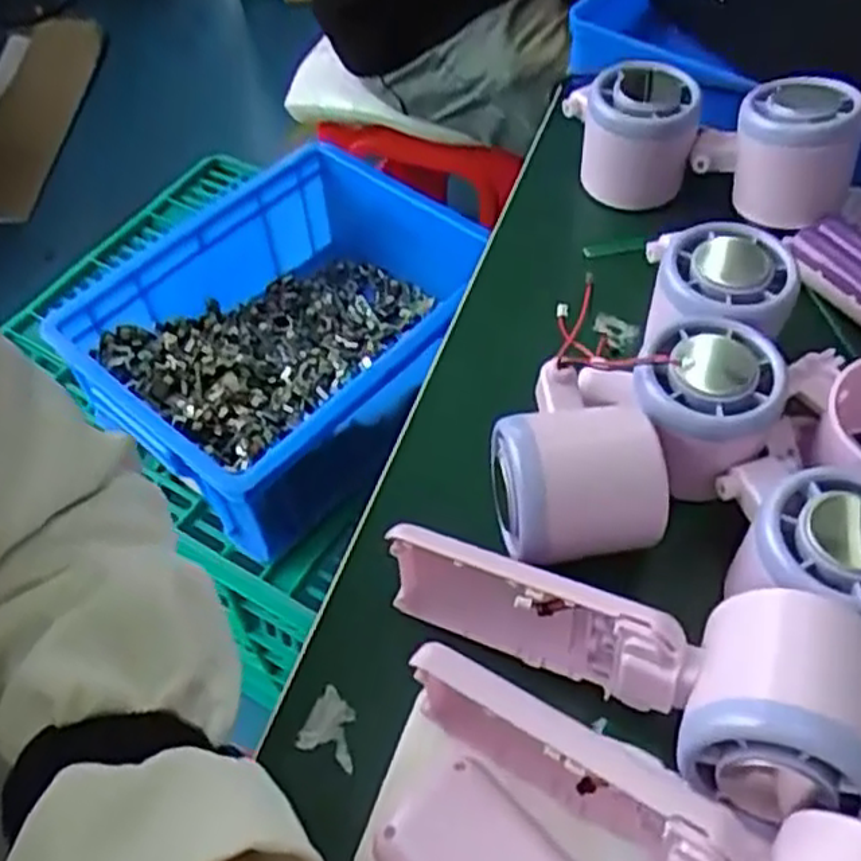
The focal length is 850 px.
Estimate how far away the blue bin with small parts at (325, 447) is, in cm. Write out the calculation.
Opposite edges: (149, 454), (439, 204)
Physical size: about 35.1 cm
Size in pixels = sqrt((439 - 149)^2 + (454 - 204)^2) = 383 px
Depth = focal length * physical size / size in pixels = 850 * 35.1 / 383 = 77.9 cm
